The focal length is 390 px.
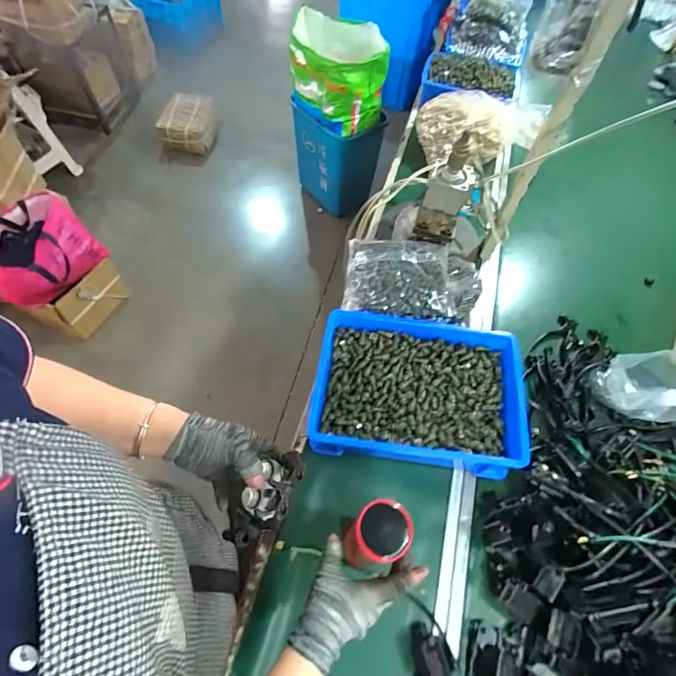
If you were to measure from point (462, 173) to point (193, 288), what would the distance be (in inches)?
56.50

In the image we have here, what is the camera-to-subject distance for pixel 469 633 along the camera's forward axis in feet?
1.895

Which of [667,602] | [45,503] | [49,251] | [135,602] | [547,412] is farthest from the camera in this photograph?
[49,251]

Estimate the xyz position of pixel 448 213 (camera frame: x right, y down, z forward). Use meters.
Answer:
(0.234, -0.264, 0.835)

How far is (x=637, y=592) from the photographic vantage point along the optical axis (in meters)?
0.549

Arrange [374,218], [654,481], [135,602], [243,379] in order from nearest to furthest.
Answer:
1. [135,602]
2. [654,481]
3. [374,218]
4. [243,379]

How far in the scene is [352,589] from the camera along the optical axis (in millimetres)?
426

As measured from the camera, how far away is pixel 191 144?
2.179m

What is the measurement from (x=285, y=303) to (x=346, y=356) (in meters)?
1.200

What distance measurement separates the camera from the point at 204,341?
1.738 metres

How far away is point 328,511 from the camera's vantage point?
0.657 meters

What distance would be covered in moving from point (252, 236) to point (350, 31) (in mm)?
991

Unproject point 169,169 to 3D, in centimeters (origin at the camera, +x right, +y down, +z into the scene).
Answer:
(-94.5, -94.8, 221.6)

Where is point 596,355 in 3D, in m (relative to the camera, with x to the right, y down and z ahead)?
(0.542, 0.036, 0.826)

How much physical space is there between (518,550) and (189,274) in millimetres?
1736

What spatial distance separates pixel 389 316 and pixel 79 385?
19.71 inches

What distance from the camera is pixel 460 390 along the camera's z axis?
0.717 meters

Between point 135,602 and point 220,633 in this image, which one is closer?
point 135,602

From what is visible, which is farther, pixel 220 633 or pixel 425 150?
pixel 425 150

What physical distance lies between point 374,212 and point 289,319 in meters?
0.896

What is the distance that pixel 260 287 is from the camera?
194.4 cm

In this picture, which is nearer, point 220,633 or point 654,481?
point 220,633

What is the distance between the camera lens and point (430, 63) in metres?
1.251
